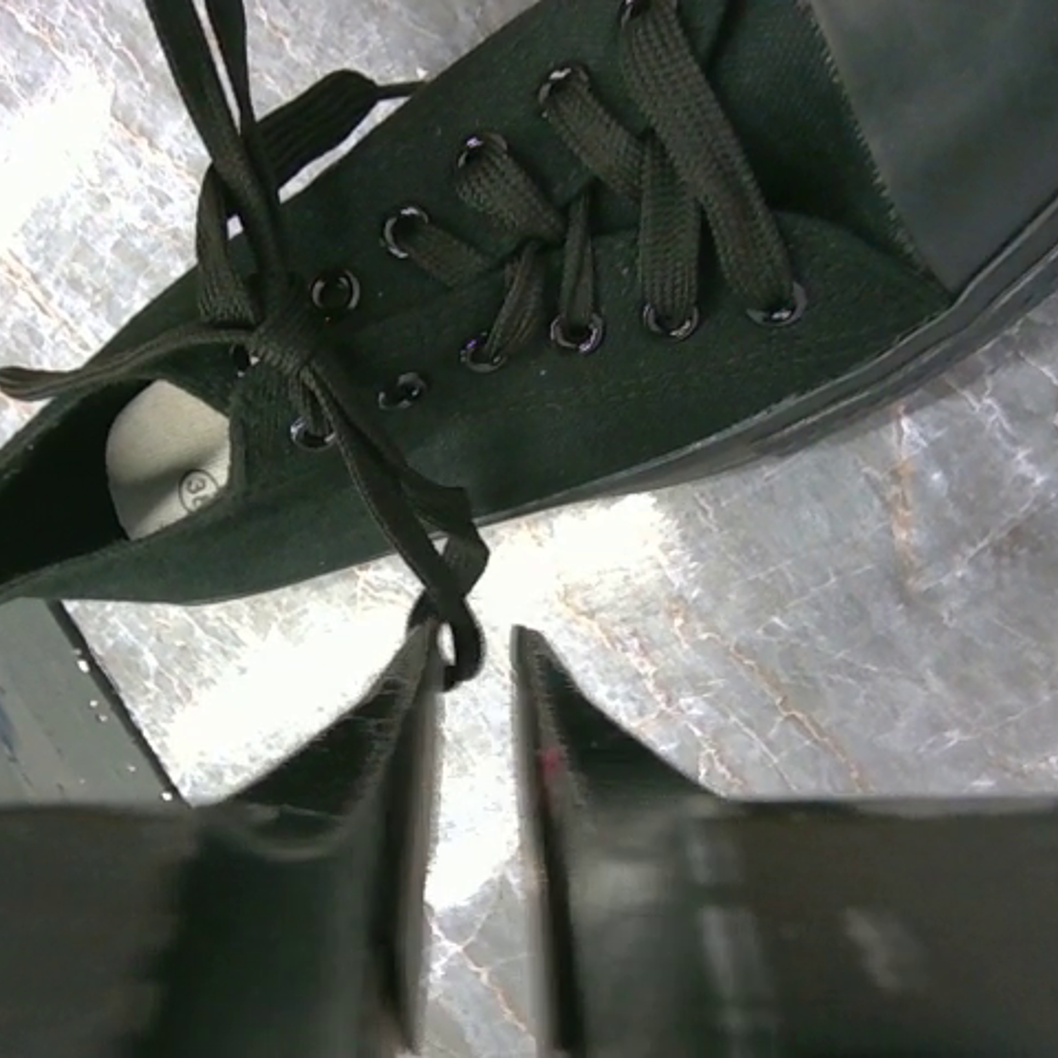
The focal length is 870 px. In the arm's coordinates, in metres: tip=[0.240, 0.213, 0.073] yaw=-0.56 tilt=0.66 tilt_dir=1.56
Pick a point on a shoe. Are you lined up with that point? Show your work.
Shoe: at (664, 236)
Spot straight below the gripper: (579, 541)
Gap right in the image ≈ 0.026 m
Gap up in the image ≈ 0.067 m
Image right, in the arm's axes = (cos(yaw), sin(yaw)) = (cos(-0.56), sin(-0.56)) = (0.847, -0.531)
Image up, in the arm's axes = (-sin(yaw), cos(yaw)) = (0.531, 0.847)
Move = gap right × image right + gap up × image up = 0.026 × (0.847, -0.531) + 0.067 × (0.531, 0.847) = (0.058, 0.043) m
Target = tip + move = (0.240, 0.213) + (0.058, 0.043) = (0.298, 0.256) m
Distance to move = √(0.058² + 0.043²) = 0.072 m
Lined up (within 0.02 m)? 0.072 ≥ 0.02, so no
